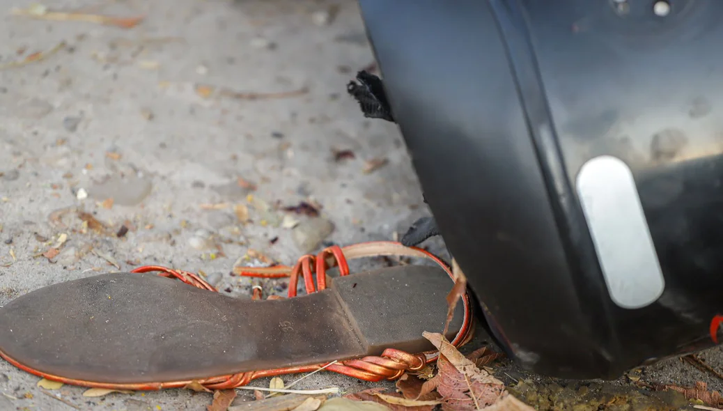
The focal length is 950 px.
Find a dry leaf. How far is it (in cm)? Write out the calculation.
Position in the image: (455, 293)
Endpoints: (445, 334), (456, 260)
Size in the image = √((456 − 445)² + (334 − 260)²) = 75 px
Actual size ≈ 4.0 cm
Depth = focal length × actual size / size in the image = 950 × 4.0 / 75 = 50.7 cm
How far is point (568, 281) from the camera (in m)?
0.48
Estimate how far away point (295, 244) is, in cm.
65.4
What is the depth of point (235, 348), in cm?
52.8
